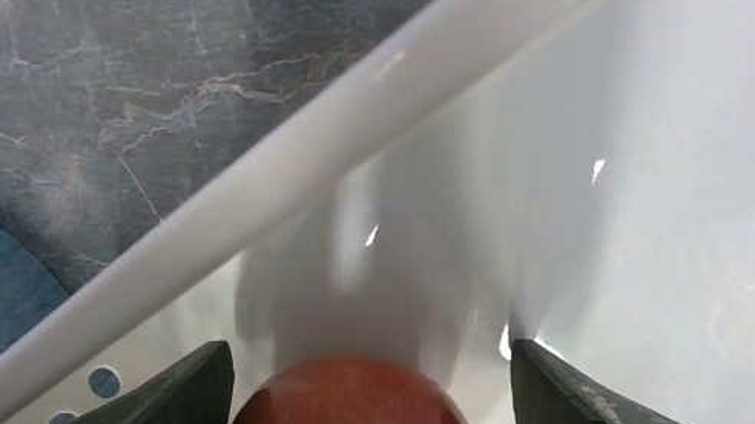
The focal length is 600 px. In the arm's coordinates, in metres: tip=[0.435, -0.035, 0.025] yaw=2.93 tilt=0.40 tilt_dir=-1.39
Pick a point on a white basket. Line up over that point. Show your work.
White basket: at (384, 112)
Spot straight below the gripper: (368, 349)
Offset right in the picture ≈ 0.005 m
Offset up in the picture ≈ 0.060 m
Picture right, in the arm's axes = (cos(yaw), sin(yaw)) = (cos(2.93), sin(2.93)) = (-0.978, 0.210)
Picture up, in the arm's axes = (-sin(yaw), cos(yaw)) = (-0.210, -0.978)
Move = offset right × picture right + offset up × picture up = 0.005 × (-0.978, 0.210) + 0.060 × (-0.210, -0.978) = (-0.017, -0.058) m
New position = tip + move = (0.435, -0.035) + (-0.017, -0.058) = (0.418, -0.093) m
Distance to move = √((-0.017)² + (-0.058)²) = 0.060 m
Lined up before moving (within 0.02 m)? 0.060 ≥ 0.02, so no
